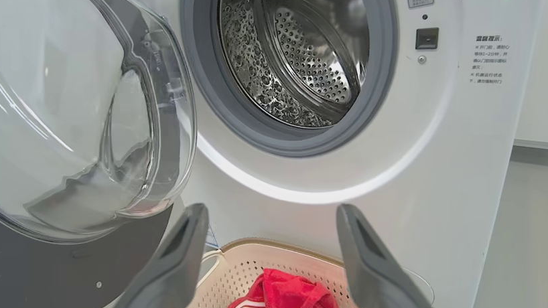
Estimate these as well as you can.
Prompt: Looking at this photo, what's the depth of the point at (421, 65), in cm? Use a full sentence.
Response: Along the camera's viewing axis, the point at (421, 65) is 37.9 cm out.

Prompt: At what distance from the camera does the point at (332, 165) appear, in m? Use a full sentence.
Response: The point at (332, 165) sits 0.490 m from the camera.

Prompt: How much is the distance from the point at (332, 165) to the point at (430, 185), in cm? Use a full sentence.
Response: Taking depth into account, the point at (332, 165) and the point at (430, 185) are 13.4 cm apart.

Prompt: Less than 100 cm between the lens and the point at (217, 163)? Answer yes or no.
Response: yes

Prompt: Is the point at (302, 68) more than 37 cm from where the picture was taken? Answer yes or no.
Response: yes

